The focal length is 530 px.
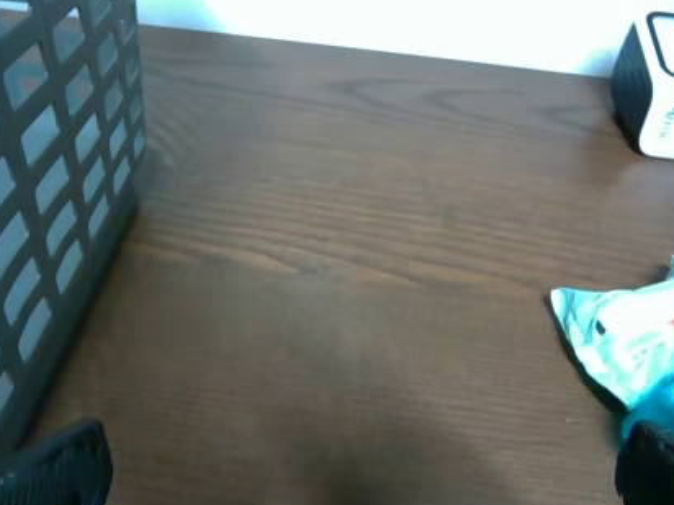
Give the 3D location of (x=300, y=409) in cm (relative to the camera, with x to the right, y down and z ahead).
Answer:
(-1.7, 7.4, 25.0)

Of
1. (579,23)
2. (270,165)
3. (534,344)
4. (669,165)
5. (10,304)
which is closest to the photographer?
(10,304)

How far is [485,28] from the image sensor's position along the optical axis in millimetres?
540

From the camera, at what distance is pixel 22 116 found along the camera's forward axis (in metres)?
0.20

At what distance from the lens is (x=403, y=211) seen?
36.4 centimetres

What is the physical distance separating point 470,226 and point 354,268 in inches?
3.66

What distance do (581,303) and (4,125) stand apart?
28.4 centimetres

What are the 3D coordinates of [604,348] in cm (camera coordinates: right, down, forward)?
(14.0, 5.0, 27.0)

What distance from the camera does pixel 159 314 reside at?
0.939 feet

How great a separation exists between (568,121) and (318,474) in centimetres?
39.7

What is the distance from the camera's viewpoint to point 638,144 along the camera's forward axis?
440mm

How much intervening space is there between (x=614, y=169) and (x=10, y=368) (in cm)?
42.9

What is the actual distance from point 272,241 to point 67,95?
0.14 metres

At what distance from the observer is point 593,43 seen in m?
0.54

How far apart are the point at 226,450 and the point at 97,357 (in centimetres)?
8.4

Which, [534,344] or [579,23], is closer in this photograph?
[534,344]

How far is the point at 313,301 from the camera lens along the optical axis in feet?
0.98

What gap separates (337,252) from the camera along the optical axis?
1.084 ft

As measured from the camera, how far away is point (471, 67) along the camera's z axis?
54.9 cm

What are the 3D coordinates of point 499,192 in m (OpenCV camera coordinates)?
(0.121, -0.045, 0.390)

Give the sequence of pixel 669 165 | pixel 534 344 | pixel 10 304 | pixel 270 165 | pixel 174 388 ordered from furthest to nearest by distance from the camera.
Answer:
1. pixel 669 165
2. pixel 270 165
3. pixel 534 344
4. pixel 174 388
5. pixel 10 304

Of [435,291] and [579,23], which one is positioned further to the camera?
[579,23]

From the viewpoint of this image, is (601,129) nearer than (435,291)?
No
